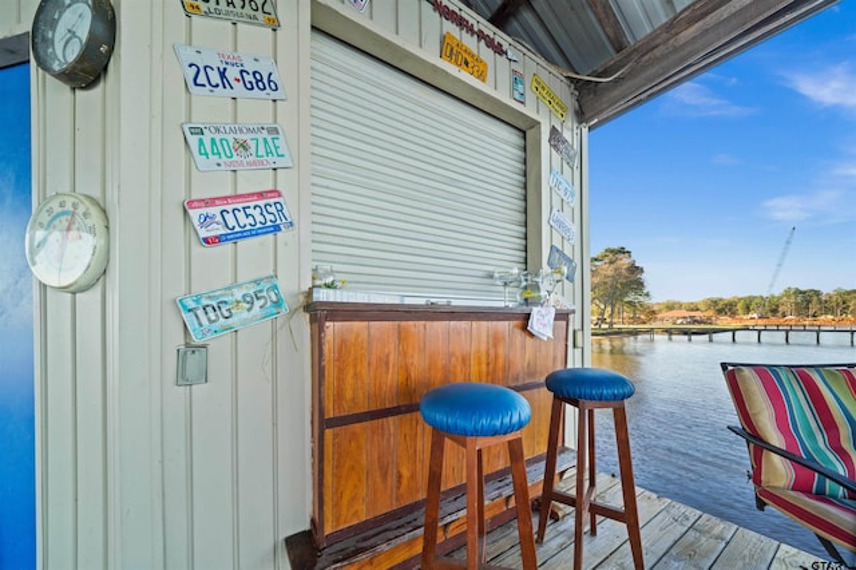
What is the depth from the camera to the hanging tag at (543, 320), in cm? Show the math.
Edge pixels: (543, 305), (543, 340)
True span across the line of sight ≈ 20.7 cm
Apparent span = 340 − 305 = 35 px
Focal length ≈ 330 px
Distance from the camera = focal length × true span / apparent span = 330 × 20.7 / 35 = 195.2 cm
